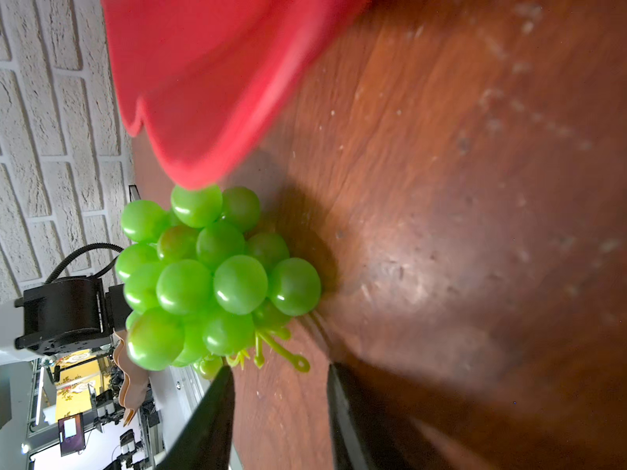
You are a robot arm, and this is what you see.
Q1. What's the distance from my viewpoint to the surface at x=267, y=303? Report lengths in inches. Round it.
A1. 4 in

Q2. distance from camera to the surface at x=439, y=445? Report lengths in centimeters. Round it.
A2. 7 cm

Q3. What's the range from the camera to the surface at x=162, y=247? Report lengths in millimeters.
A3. 100 mm

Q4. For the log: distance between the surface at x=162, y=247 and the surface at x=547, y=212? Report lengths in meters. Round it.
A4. 0.11 m

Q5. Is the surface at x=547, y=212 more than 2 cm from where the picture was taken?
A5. yes

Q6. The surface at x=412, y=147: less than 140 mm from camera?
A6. yes

